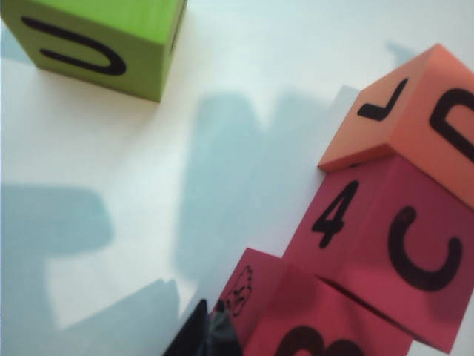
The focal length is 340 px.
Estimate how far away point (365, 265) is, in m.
0.107
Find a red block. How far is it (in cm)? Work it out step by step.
Pixel: (382, 231)
Opposite edges: (365, 302), (436, 182)
Apparent span = sqrt((436 - 365)^2 + (302 - 182)^2) = 139 px
True span: about 4.9 cm
Depth = focal length * true span / apparent span = 340 * 4.9 / 139 = 12.0 cm
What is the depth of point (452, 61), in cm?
12.9
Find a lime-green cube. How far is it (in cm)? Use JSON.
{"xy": [112, 44], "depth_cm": 10.5}
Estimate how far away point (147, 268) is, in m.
0.136
